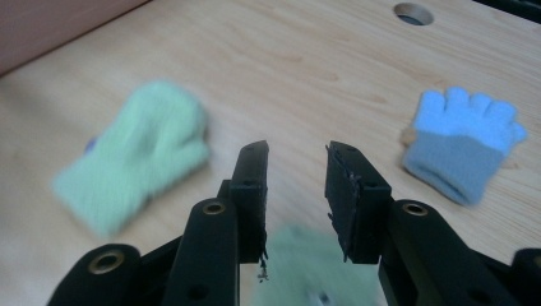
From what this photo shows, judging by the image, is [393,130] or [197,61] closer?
[393,130]

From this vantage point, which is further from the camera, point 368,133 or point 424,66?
point 424,66

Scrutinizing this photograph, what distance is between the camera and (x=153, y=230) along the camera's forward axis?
181 millimetres

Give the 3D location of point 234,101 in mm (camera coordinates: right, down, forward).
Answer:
(-32, -45, 245)

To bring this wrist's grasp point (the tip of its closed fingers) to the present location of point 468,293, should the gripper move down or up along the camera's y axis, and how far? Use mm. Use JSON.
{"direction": "down", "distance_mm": 17}

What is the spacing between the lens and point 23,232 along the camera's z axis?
0.18 meters

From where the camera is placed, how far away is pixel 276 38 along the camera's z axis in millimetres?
297

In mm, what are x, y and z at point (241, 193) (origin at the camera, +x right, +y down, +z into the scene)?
(-7, 10, 72)

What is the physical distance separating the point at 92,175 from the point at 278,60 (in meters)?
0.19

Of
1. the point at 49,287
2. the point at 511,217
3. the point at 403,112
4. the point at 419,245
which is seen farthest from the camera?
the point at 403,112

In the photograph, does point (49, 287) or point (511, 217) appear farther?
point (511, 217)

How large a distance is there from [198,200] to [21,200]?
0.389 feet

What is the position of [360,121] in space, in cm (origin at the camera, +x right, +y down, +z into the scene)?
(7.9, -2.7, 24.2)

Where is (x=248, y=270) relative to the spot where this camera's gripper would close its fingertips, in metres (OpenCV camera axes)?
(-0.022, 0.067, 0.059)

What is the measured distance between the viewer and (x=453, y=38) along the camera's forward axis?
1.046ft

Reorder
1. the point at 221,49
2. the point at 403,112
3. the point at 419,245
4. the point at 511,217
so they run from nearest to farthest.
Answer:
the point at 419,245
the point at 511,217
the point at 403,112
the point at 221,49

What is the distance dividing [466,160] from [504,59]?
0.18m

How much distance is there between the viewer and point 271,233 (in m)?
0.18

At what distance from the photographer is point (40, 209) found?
0.18 m

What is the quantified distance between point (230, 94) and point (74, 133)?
0.13 meters

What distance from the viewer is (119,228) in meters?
0.18

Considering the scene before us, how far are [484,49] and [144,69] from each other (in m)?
0.37

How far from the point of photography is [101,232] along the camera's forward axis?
179mm

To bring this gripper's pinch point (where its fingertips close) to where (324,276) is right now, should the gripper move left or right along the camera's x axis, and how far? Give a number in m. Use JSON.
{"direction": "right", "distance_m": 0.020}

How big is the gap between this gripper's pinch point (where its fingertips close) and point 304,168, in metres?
0.10

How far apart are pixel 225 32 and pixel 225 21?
0.02m

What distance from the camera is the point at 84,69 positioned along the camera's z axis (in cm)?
25.5
